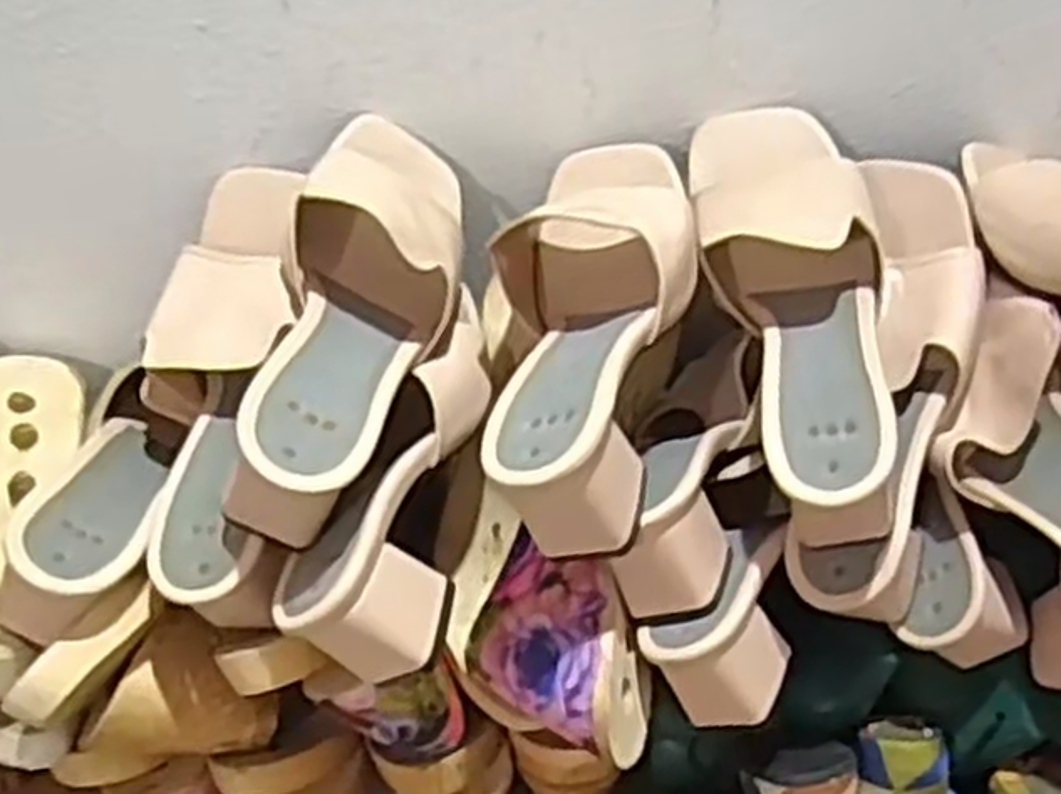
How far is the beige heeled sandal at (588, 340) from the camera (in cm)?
60.1
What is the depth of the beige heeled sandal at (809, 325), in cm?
61.3
